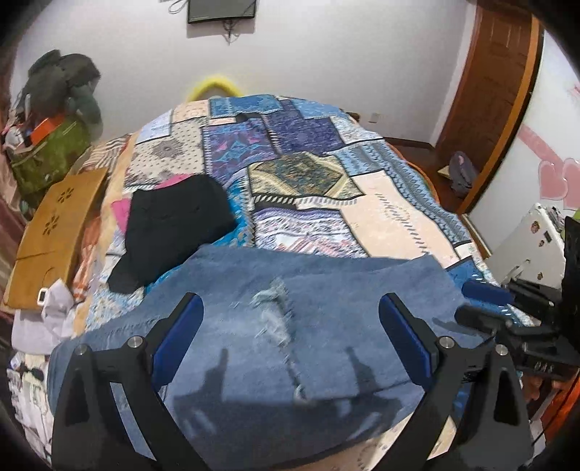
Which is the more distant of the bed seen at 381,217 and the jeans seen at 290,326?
The bed
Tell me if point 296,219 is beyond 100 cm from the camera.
No
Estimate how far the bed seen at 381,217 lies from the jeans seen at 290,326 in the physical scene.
28.8 cm
